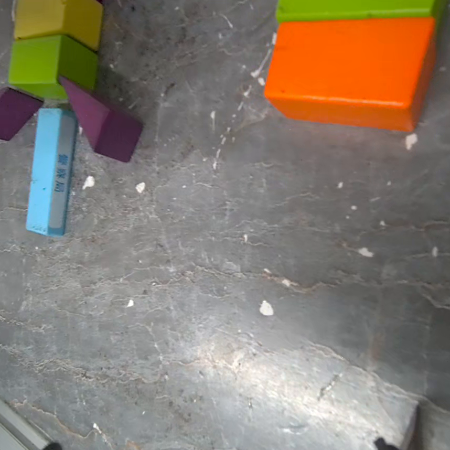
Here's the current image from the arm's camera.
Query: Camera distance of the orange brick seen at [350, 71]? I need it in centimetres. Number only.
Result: 13.4
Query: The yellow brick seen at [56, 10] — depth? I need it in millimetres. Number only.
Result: 228
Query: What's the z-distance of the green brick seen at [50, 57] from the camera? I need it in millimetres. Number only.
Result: 232
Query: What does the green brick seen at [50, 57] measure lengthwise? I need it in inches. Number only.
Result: 2.6
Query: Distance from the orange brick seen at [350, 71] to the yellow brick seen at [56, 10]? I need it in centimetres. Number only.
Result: 20.1
